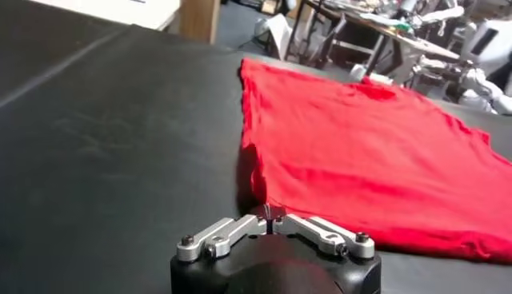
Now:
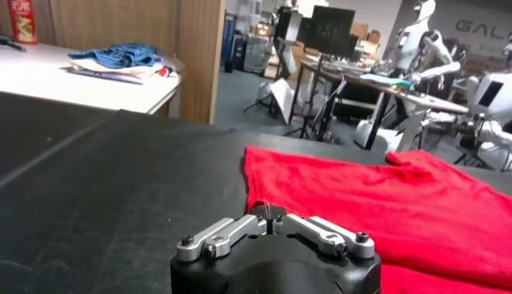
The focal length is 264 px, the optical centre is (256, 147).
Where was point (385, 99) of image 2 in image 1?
[382, 43]
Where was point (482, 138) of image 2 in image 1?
[466, 85]
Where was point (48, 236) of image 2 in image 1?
[107, 107]
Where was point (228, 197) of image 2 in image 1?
[236, 98]
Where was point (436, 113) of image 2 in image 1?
[429, 60]
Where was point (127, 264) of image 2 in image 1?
[168, 128]
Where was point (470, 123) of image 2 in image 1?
[457, 70]
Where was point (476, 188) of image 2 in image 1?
[438, 113]
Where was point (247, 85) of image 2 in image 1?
[244, 20]
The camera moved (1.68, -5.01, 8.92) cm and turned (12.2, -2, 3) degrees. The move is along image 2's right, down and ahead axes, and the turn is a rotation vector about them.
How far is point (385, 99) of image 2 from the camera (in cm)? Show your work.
Same point in image 1: (382, 43)
Lens distortion: small
With the camera's turn undone = (382, 43) rotated by (-12.2, 2, -3) degrees = (382, 96)
Shift in x = 382 - 385 = -3 px, too small to triangulate
Depth ≈ 223.4 cm
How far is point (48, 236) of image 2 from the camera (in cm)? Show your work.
Same point in image 1: (107, 107)
Lens distortion: small
With the camera's turn undone = (107, 107) rotated by (-12.2, 2, -3) degrees = (119, 171)
Shift in x = 119 - 48 = 71 px
Pixels from centre = 119 - 256 = -137 px
Depth = (focal length × move right - pixels from centre × move ahead) / shift = (264 × 1.68 - (-137) × 8.92) / 71 = (443.52 - (-1222.04)) / 71 = 1665.56 / 71 = 23.5 cm
